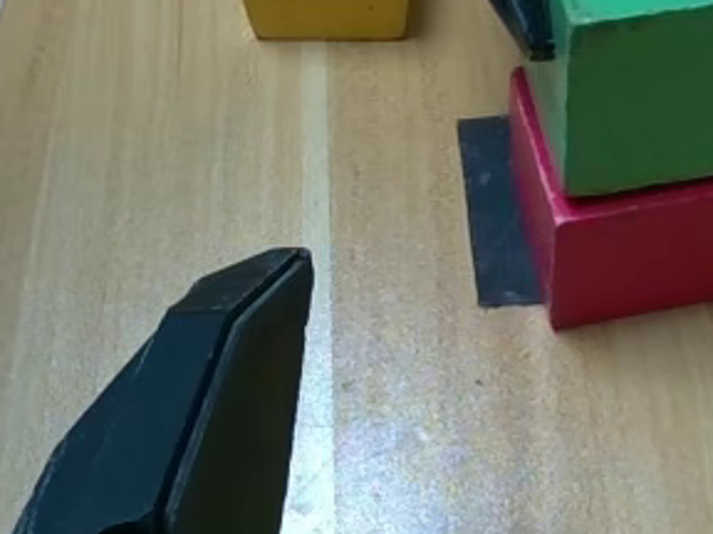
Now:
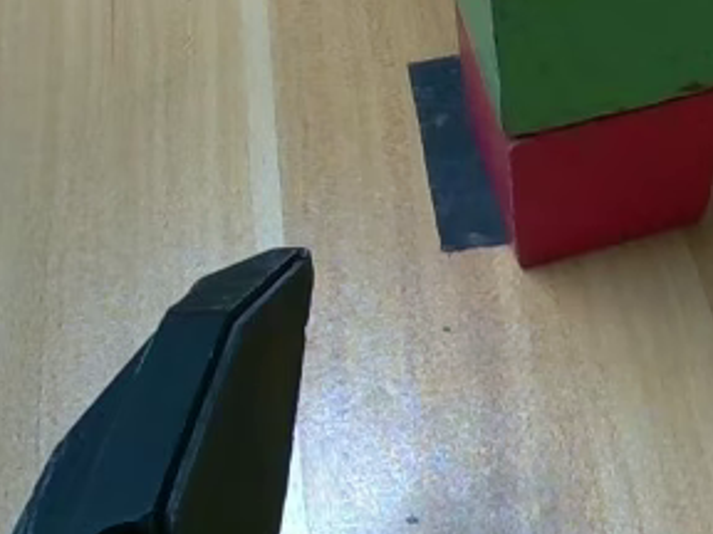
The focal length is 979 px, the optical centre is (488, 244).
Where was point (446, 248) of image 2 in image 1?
[483, 303]
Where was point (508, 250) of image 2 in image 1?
[542, 311]
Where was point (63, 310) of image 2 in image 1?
[118, 334]
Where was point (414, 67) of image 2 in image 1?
[462, 124]
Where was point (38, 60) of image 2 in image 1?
[106, 89]
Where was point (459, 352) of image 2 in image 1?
[489, 405]
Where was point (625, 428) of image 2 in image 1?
[640, 491]
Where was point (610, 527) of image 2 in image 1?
out of view
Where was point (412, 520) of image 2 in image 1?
out of view
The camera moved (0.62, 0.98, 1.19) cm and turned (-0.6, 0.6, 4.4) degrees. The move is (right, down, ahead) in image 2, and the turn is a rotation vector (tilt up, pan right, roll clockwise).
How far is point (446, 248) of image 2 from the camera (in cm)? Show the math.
In image 1: (483, 303)
Lens distortion: small
Corrected for the turn = (483, 303) rotated by (0.6, -0.6, -4.4) degrees = (477, 293)
Parallax in y = 293 - 248 = 45 px
Pixels from centre = 293 - 244 = 49 px
Depth = (focal length · move down - pixels from centre · move ahead) / parallax = (979 · 0.98 - 49 · 1.19) / 45 = (959.42 - 58.31) / 45 = 901.11 / 45 = 20.0 cm
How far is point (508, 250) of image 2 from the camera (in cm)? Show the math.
In image 1: (542, 311)
Lens distortion: small
Corrected for the turn = (542, 311) rotated by (0.6, -0.6, -4.4) degrees = (536, 297)
Parallax in y = 297 - 250 = 47 px
Pixels from centre = 297 - 244 = 53 px
Depth = (focal length · move down - pixels from centre · move ahead) / parallax = (979 · 0.98 - 53 · 1.19) / 47 = (959.42 - 63.07) / 47 = 896.35 / 47 = 19.1 cm
